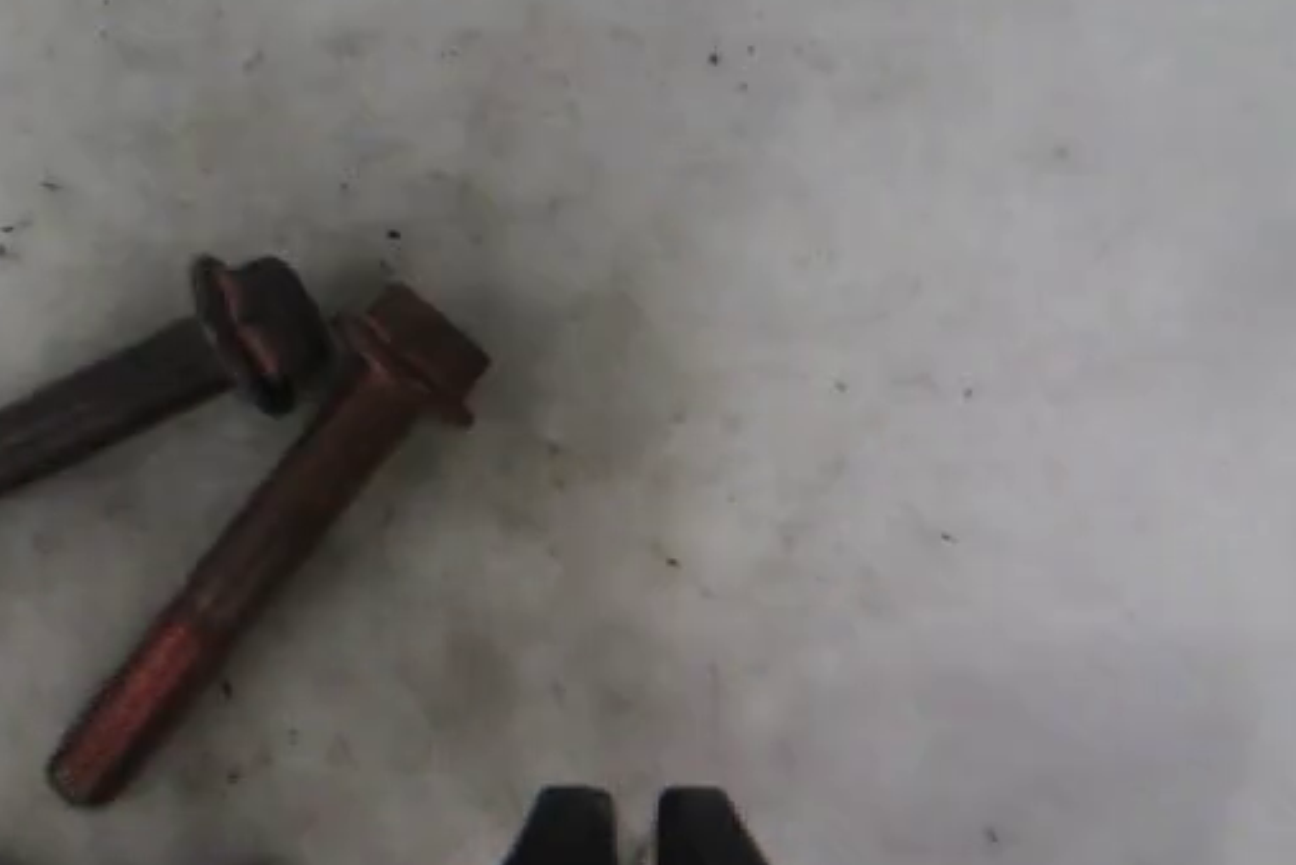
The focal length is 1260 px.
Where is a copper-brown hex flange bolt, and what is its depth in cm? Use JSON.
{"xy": [419, 366], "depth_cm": 16.0}
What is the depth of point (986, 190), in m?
0.176
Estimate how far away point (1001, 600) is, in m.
0.172
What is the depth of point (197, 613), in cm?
16.3
